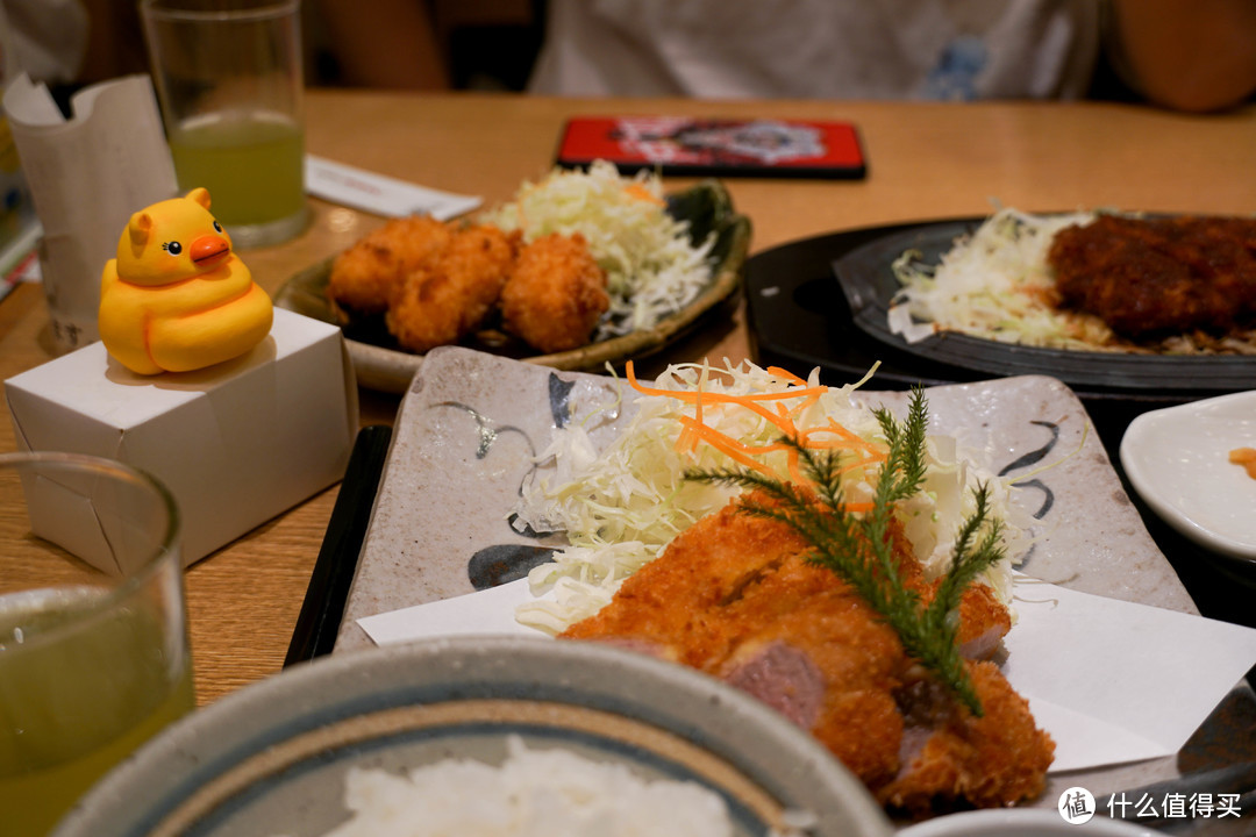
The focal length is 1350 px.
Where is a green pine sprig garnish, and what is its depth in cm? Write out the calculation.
Location: (877, 541)
Opposite edges: (786, 438), (979, 714)
Span in the image = √((979 - 786)² + (714 - 438)²) = 337 px
Real span ≈ 9.1 cm
Depth = focal length × real span / span in the image = 1350 × 9.1 / 337 = 36.5 cm
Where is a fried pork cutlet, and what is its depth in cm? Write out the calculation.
Location: (832, 664)
Opposite edges: (647, 566), (1042, 773)
Span in the image = √((1042 - 647)² + (773 - 566)²) = 446 px
Real span ≈ 11.6 cm
Depth = focal length × real span / span in the image = 1350 × 11.6 / 446 = 35.1 cm
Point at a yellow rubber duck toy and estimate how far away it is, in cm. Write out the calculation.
Location: (178, 291)
Opposite edges: (166, 201), (190, 370)
Span in the image = √((190 - 166)² + (370 - 201)²) = 171 px
Real span ≈ 5.2 cm
Depth = focal length × real span / span in the image = 1350 × 5.2 / 171 = 41.1 cm
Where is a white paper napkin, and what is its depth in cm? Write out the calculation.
Location: (380, 192)
Opposite edges: (305, 176), (473, 208)
Span in the image = √((473 - 305)² + (208 - 176)²) = 171 px
Real span ≈ 9.3 cm
Depth = focal length × real span / span in the image = 1350 × 9.3 / 171 = 73.4 cm
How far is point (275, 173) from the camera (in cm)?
65.1
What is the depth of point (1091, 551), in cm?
42.2
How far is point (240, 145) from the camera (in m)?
0.631
